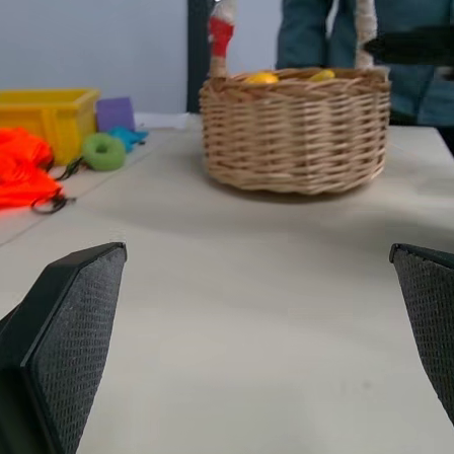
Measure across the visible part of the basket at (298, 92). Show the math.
Physical size ≈ 17.9 cm
Opposite edges: (201, 101), (390, 84)
Size in pixels = √((390 - 201)² + (101 - 84)²) = 190 px
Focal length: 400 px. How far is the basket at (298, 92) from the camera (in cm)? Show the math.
Depth = focal length · physical size / size in pixels = 400 · 17.9 / 190 = 37.7 cm
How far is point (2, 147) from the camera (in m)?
0.433
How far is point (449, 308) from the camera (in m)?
0.077
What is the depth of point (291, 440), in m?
0.160
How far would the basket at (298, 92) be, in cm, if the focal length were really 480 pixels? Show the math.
Depth = focal length · physical size / size in pixels = 480 · 17.9 / 190 = 45.2 cm
